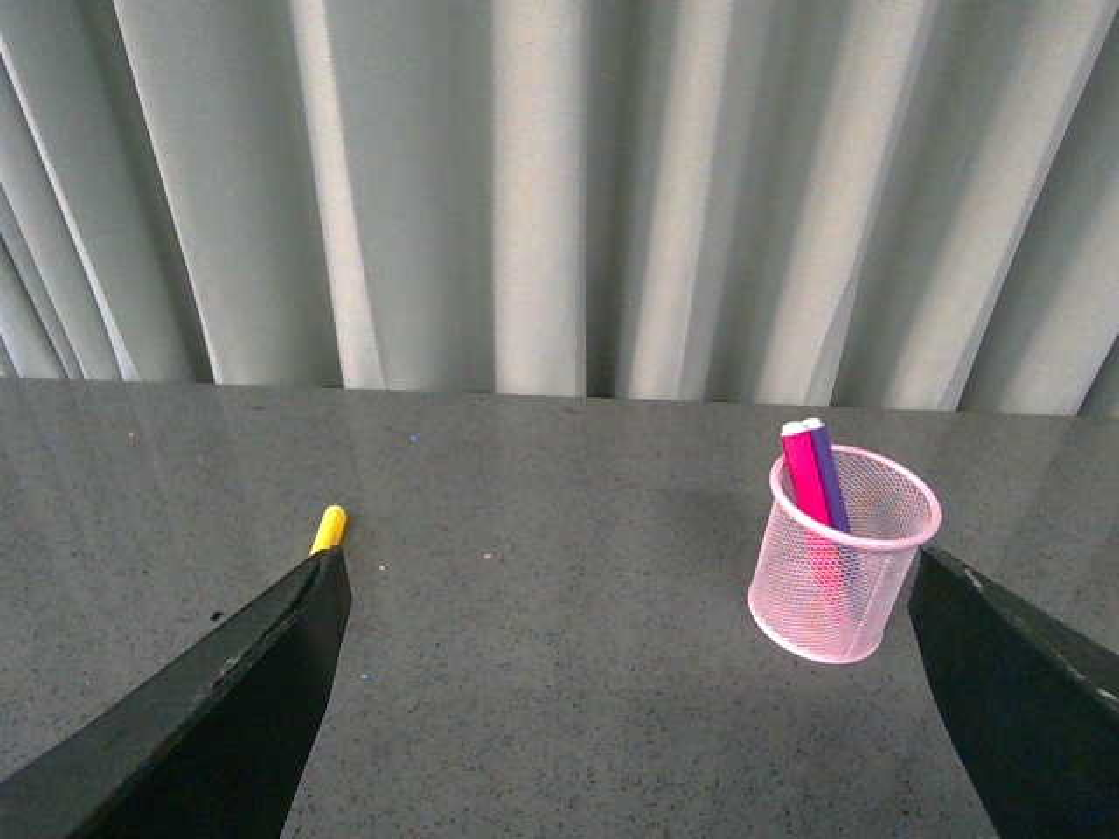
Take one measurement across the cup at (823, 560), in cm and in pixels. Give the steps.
True size ≈ 12.7 cm
Edge pixels: (780, 645), (877, 455)
Size in pixels = √((877 − 780)² + (645 − 455)²) = 213 px
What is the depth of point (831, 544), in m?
0.36
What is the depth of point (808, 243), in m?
0.59
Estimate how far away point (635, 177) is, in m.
0.60
